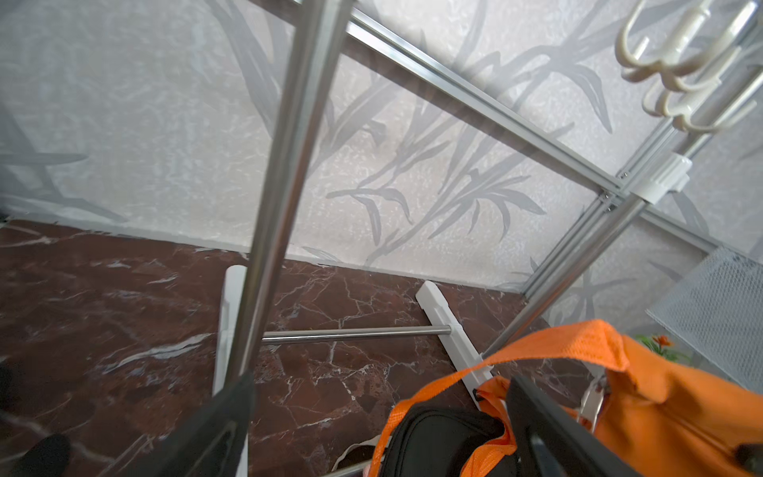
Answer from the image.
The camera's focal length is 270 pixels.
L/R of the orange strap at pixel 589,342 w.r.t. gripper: right
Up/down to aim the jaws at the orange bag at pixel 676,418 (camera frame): down
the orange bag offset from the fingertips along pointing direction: 2.5 cm
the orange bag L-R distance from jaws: right by 16.1 cm
